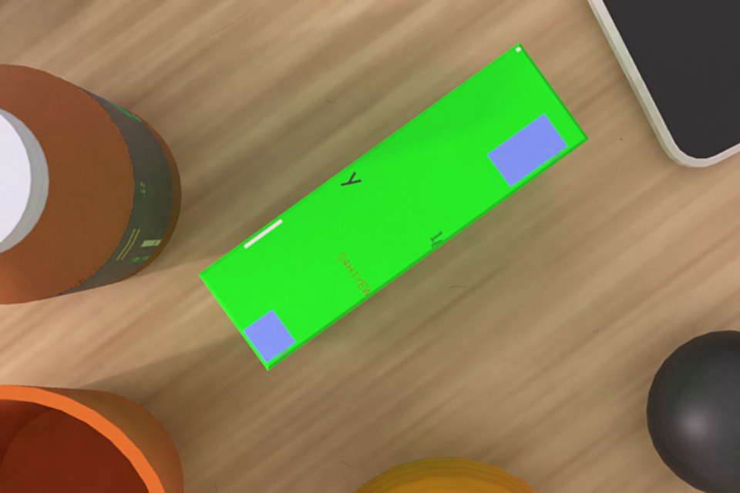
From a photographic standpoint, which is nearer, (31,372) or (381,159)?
(381,159)

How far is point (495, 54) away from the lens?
1.139 feet

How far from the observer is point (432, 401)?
349 millimetres

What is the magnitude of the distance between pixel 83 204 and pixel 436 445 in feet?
0.438

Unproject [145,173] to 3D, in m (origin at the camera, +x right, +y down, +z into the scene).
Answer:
(-0.051, -0.017, 0.294)

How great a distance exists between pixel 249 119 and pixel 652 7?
0.365 ft

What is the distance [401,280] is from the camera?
0.348 m

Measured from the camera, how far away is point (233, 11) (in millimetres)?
347

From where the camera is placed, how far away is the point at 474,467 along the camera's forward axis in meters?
0.312

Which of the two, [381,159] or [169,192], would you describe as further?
[169,192]

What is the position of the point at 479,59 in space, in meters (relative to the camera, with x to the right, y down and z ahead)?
(0.030, -0.051, 0.347)

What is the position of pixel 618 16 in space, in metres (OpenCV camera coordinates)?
(0.066, -0.061, 0.339)

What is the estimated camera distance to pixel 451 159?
0.277 metres

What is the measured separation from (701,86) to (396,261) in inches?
4.42

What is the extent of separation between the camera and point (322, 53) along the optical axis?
13.67 inches

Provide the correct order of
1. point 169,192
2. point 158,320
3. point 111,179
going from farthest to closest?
1. point 158,320
2. point 169,192
3. point 111,179

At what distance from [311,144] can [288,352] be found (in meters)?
0.086

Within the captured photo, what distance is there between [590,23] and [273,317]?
131 millimetres

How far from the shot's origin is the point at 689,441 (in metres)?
0.312

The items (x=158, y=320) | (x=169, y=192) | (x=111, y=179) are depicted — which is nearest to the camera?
(x=111, y=179)

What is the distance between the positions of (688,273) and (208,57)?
5.61 inches

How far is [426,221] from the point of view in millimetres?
277
